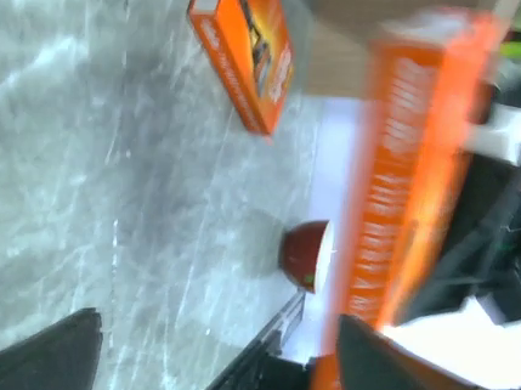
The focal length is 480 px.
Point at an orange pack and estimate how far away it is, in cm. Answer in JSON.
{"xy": [236, 13], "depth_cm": 35.7}
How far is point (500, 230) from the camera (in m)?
0.297
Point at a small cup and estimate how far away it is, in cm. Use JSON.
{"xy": [306, 244], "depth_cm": 69.2}
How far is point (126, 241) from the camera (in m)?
0.322
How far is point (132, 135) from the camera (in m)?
0.304
